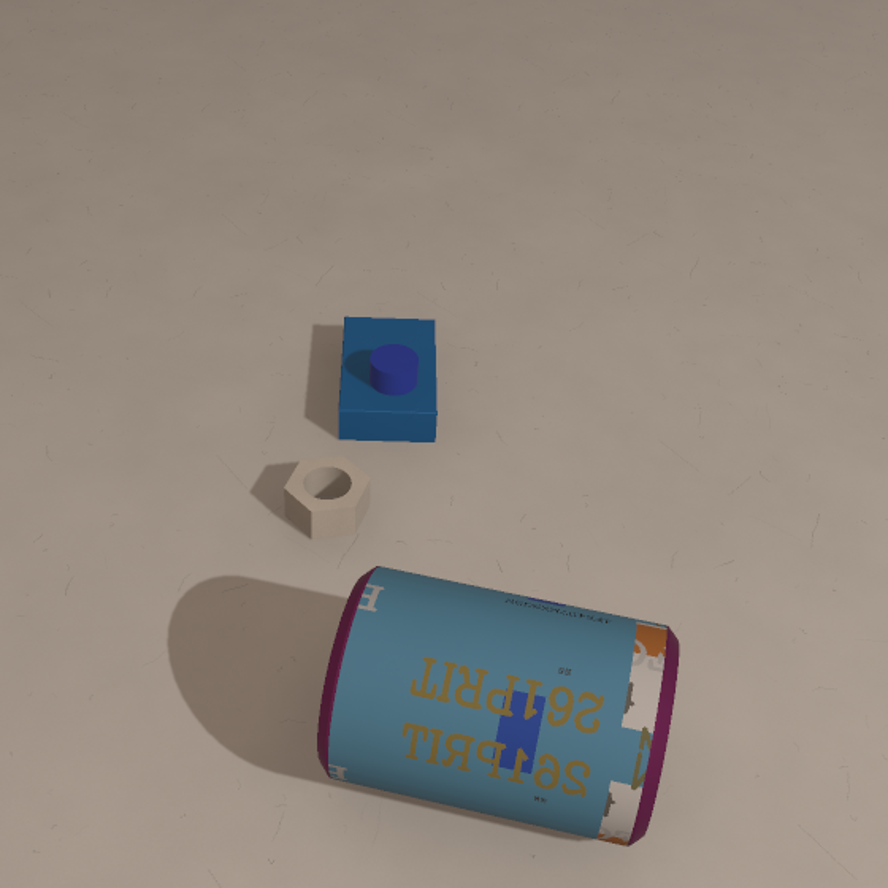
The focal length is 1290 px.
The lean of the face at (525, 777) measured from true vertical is 18°.
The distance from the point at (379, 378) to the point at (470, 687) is 8.4 inches.
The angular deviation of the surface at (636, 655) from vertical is 88°.
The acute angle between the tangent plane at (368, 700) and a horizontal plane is 50°.
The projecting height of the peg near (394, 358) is 0.5 inches.
